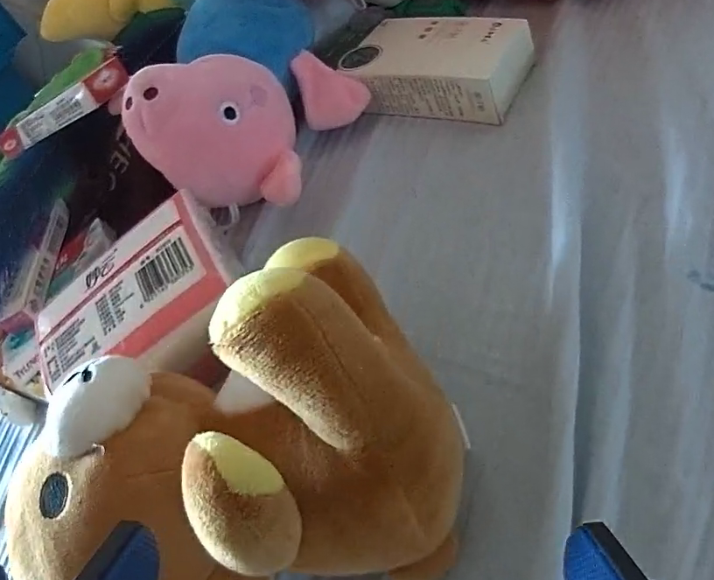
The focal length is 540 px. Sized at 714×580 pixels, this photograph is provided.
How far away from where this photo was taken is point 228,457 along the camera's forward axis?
0.135 metres

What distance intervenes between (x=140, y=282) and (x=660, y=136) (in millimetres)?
280

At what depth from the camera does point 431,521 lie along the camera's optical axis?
0.494 ft

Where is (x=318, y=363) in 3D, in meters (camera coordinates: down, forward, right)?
(0.019, 0.138, -0.010)

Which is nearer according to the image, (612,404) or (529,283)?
(612,404)

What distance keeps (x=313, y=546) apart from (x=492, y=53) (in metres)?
0.277

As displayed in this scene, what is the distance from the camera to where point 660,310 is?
0.201m

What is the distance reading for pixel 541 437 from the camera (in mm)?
190

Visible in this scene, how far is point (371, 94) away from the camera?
1.099ft

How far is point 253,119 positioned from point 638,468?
0.254 meters

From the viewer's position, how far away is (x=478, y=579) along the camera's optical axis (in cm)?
16.8

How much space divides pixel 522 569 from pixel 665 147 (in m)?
0.223

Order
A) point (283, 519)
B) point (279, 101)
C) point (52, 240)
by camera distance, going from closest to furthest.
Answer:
1. point (283, 519)
2. point (279, 101)
3. point (52, 240)

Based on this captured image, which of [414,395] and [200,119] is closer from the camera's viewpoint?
[414,395]

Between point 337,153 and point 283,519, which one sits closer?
point 283,519

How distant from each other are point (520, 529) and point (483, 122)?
0.230m

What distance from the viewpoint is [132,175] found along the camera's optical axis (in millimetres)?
351

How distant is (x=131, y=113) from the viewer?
253mm

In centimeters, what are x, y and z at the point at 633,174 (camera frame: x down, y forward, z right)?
(-6.3, 24.5, 13.9)

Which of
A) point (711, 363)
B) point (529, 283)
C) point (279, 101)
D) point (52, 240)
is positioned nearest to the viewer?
point (711, 363)

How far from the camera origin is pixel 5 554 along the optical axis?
0.260 meters

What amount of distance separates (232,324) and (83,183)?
290 mm

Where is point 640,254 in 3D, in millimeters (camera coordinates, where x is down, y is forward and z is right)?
(-20, 219, 127)
